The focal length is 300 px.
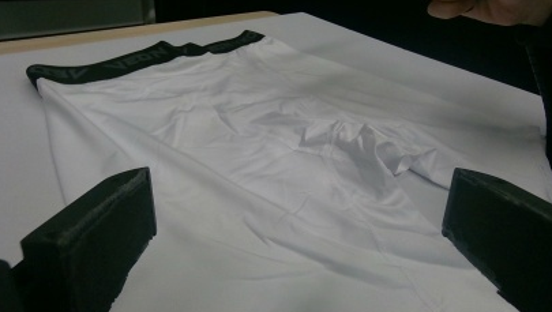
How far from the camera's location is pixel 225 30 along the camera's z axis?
1.636 ft

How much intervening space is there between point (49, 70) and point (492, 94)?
1.905 feet

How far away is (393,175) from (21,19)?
5.773 ft

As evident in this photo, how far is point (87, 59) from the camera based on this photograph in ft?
1.118

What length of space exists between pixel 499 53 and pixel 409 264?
0.537 m

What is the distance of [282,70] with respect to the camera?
400 mm

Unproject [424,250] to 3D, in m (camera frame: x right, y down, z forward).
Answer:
(0.101, 0.064, 0.201)

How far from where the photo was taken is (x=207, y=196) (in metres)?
0.207

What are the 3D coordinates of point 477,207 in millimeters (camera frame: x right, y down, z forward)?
(49, 13, 72)

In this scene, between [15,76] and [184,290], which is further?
[15,76]

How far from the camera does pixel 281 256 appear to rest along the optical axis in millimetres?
180

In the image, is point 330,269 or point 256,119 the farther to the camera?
point 256,119

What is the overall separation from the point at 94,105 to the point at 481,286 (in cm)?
33.2

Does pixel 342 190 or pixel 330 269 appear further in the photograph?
pixel 342 190

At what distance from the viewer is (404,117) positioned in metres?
0.351

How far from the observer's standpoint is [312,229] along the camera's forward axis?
200 mm

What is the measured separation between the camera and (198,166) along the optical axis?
0.748 ft

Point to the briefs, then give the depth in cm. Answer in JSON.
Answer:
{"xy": [270, 150], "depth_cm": 25.8}
